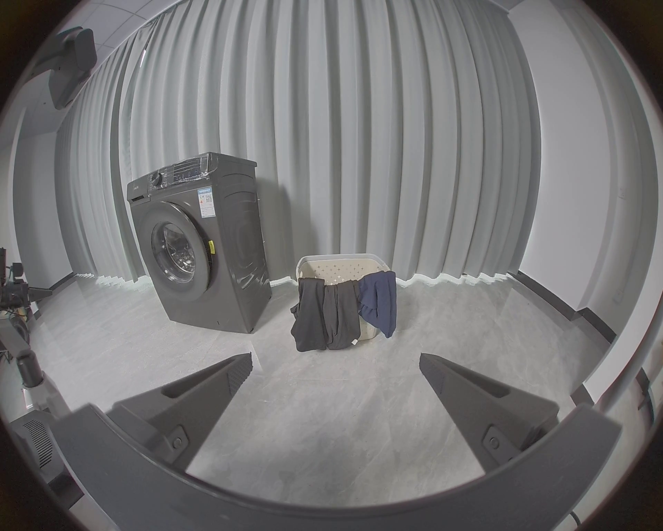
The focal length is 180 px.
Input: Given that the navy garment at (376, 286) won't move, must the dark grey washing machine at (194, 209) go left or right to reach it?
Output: Right.
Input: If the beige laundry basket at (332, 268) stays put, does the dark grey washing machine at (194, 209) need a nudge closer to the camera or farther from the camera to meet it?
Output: Farther.
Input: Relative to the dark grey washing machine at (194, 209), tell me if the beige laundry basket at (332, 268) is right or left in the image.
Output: Right.
